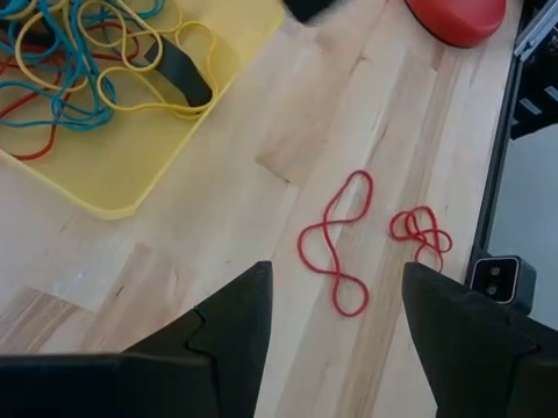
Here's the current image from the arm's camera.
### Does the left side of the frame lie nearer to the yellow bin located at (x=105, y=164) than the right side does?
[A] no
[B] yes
B

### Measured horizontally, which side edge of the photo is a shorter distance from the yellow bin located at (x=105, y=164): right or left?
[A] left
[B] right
A

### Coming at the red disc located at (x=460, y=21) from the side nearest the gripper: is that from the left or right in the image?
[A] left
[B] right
A

